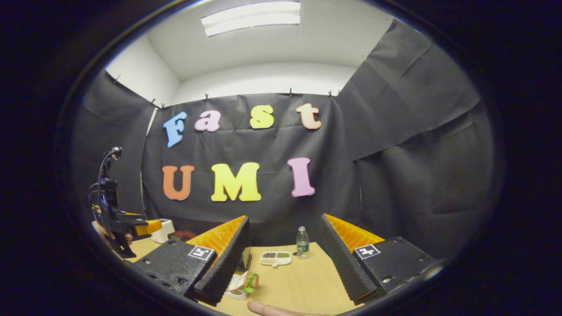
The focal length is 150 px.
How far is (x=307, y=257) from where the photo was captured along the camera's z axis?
0.552 meters

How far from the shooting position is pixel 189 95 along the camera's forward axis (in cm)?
154.7

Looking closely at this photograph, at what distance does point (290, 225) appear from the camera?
0.871m

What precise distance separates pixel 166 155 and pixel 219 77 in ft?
5.051

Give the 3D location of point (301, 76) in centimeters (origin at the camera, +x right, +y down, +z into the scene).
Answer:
(27.5, -126.5, 164.4)

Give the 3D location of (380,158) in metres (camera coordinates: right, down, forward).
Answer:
(0.586, 0.002, 0.697)

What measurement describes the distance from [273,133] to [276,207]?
2.033 feet

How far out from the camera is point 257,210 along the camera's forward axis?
89.5 centimetres

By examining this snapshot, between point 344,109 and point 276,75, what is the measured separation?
116.6 cm

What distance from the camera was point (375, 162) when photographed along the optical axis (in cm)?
74.0

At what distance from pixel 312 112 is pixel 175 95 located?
6.886 feet

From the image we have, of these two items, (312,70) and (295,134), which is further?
(312,70)

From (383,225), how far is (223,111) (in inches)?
59.02

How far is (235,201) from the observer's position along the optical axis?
90.7 centimetres

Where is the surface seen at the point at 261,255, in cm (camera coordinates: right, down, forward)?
(-11.1, 60.8, 60.5)

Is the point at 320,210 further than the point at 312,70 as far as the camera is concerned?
No

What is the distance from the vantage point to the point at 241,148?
1.029m

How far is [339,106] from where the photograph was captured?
3.740ft

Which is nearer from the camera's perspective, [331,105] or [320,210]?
[320,210]

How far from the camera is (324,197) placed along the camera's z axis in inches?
37.22

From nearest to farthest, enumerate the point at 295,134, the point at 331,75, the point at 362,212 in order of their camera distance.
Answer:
the point at 362,212, the point at 295,134, the point at 331,75

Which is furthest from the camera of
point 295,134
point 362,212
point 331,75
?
point 331,75

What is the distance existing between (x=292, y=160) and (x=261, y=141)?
0.277 metres
